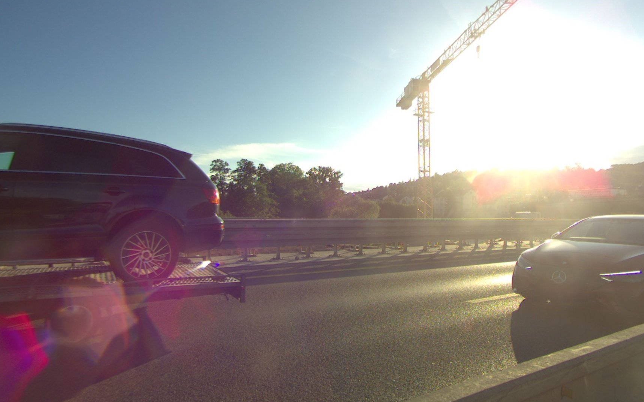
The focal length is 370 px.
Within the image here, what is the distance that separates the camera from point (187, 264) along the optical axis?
563 cm

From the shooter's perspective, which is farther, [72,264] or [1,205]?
[72,264]

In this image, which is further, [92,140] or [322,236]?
[322,236]

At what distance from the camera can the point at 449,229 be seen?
46.6ft

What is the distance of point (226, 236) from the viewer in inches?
191

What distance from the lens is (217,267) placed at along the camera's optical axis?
481 centimetres

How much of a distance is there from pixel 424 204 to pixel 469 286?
214 feet

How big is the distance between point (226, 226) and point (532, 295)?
543 cm

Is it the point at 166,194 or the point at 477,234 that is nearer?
the point at 166,194

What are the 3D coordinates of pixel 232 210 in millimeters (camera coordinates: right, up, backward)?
(-1267, -135, -5206)

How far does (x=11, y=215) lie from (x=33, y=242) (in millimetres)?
330

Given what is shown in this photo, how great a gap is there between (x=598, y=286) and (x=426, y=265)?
4.37 meters

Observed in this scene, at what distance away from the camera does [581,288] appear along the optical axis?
5326 millimetres

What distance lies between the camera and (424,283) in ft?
24.1

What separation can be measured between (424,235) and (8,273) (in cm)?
1182

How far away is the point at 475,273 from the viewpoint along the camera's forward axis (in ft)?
29.1

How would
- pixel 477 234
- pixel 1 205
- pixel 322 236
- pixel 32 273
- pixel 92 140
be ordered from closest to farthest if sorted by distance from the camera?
1. pixel 1 205
2. pixel 92 140
3. pixel 32 273
4. pixel 322 236
5. pixel 477 234

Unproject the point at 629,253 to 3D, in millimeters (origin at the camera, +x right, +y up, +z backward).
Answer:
(4803, -787, -5879)

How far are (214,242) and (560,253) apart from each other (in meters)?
5.80

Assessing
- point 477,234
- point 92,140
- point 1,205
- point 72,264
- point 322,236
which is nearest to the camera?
point 1,205

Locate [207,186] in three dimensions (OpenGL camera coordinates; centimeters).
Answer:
(-146, 17, -467)

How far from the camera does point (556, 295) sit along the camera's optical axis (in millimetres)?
6609

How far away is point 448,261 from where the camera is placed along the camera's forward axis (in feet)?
35.4
